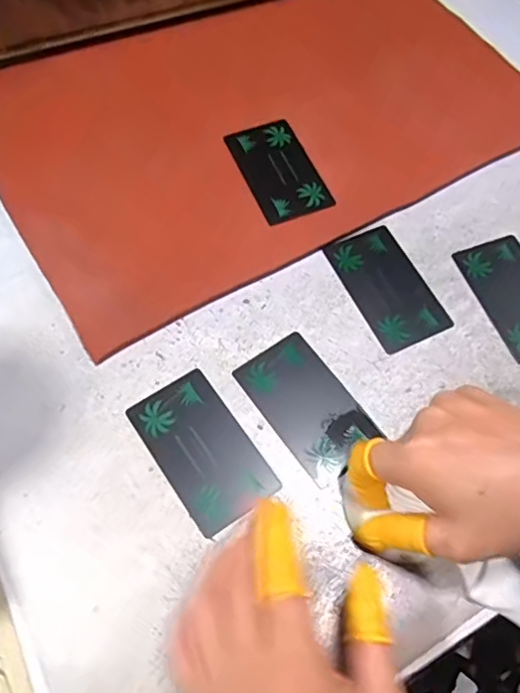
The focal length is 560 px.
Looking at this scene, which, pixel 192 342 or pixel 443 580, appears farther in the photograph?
pixel 192 342

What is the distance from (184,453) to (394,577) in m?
0.13

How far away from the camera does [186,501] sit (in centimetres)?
29.4

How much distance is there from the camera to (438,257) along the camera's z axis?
14.39 inches

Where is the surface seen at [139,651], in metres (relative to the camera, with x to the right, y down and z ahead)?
(-0.057, 0.145, 0.261)

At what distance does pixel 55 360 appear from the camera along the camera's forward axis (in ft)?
1.09

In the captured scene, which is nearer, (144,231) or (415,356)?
(415,356)

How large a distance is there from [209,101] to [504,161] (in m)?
0.22

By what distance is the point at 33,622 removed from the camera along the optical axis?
26.8 cm

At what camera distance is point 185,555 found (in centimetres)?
28.1

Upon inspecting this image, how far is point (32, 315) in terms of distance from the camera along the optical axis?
0.35 meters

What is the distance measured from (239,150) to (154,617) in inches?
11.89

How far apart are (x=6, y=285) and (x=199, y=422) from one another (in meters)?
0.15

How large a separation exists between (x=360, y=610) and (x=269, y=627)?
46 mm

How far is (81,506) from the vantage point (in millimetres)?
293

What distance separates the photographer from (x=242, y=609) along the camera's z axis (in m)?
0.22

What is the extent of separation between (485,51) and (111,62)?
0.975 ft

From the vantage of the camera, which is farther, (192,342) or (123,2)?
(123,2)

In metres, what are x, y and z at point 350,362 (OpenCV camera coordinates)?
(0.055, 0.010, 0.332)

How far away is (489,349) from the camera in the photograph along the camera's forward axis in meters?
0.34

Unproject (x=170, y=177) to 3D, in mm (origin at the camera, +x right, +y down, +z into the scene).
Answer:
(-62, -116, 391)

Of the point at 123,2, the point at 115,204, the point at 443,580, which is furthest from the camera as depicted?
the point at 123,2

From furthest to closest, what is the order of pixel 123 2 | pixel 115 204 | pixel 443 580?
pixel 123 2, pixel 115 204, pixel 443 580
